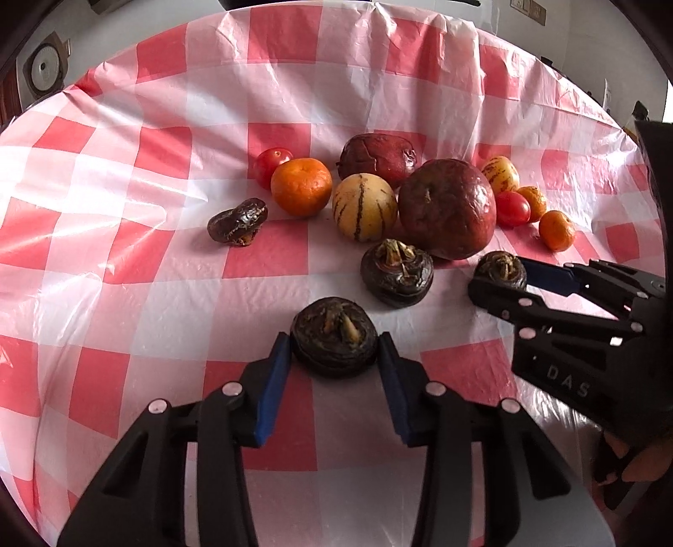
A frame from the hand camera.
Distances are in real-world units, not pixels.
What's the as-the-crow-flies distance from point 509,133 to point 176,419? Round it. About 0.34 m.
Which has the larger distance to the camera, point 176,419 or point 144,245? Point 144,245.
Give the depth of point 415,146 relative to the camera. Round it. About 0.22 m.
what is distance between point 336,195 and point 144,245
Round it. About 0.16 m.
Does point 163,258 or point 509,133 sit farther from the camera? Point 509,133.
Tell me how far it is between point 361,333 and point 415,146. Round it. About 0.20 m.
